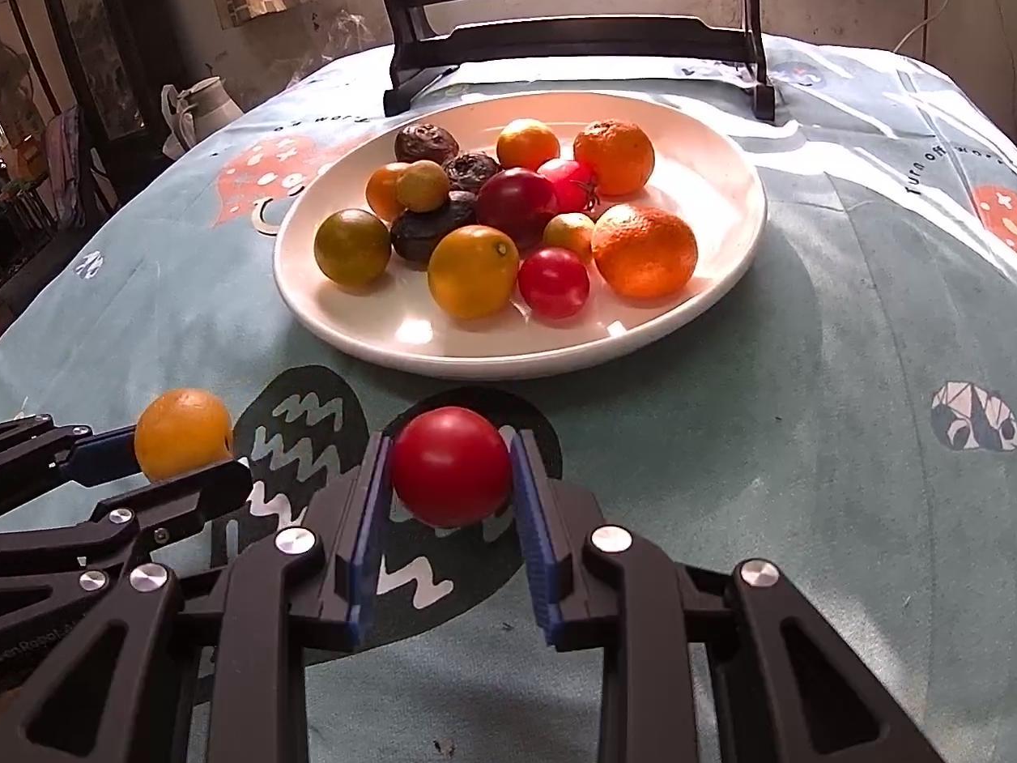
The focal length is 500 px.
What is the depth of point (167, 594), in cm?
6.0
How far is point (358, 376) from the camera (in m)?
0.213
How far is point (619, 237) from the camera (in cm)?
18.4
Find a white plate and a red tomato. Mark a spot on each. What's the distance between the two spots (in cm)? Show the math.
White plate: pixel (728, 172), depth ~ 22.8 cm
Red tomato: pixel (452, 477), depth ~ 10.9 cm
Gap across the image ~ 18.5 cm
Depth gap = 22.8 - 10.9 = 11.9 cm
Distance = sqrt(gap across the image**2 + depth gap**2) = sqrt(18.5**2 + 11.9**2) = 22.0 cm
